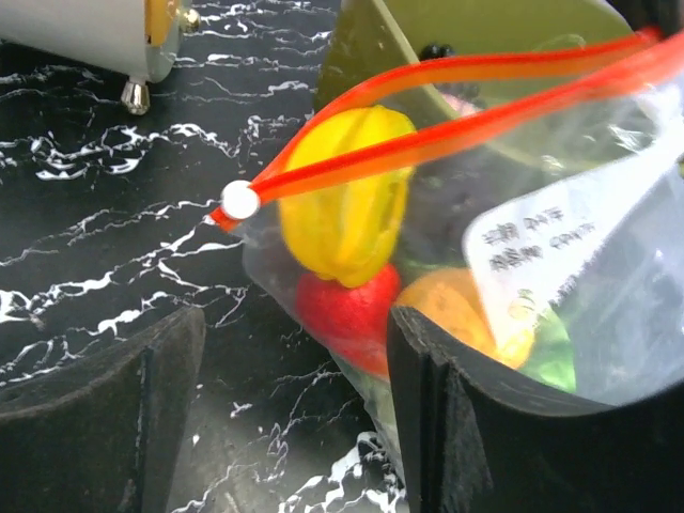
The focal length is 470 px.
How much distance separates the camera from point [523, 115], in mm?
About 170 mm.
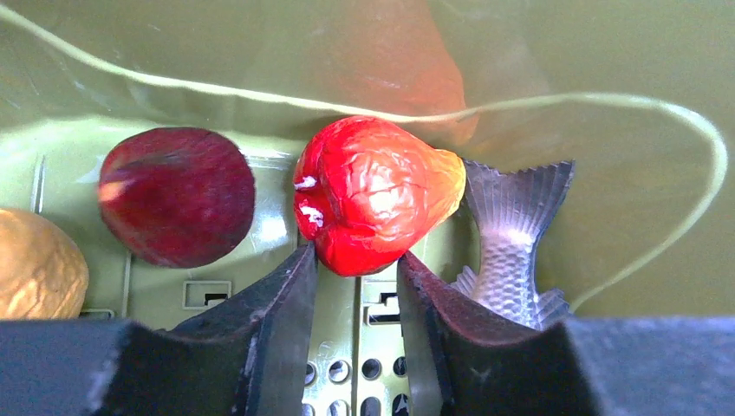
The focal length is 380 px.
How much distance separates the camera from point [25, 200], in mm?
About 133 mm.
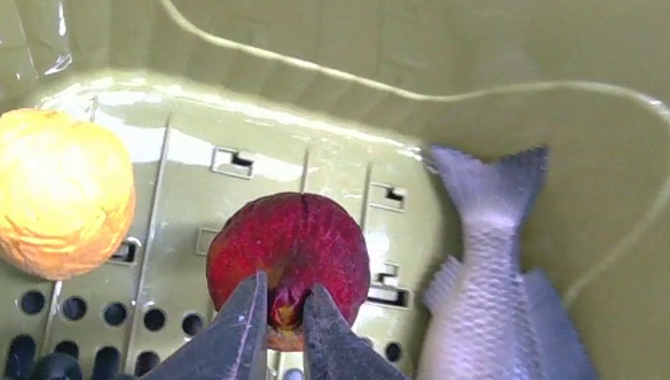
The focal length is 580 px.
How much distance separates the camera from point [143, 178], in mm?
About 238 mm.
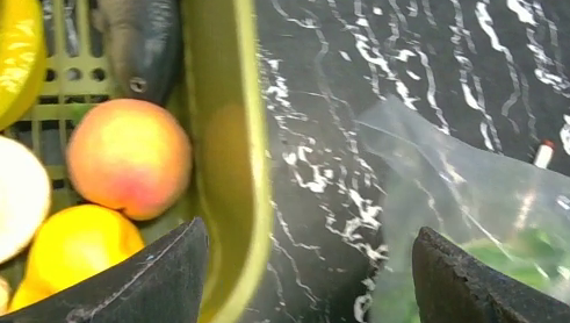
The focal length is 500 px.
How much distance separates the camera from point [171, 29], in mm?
About 332 mm.
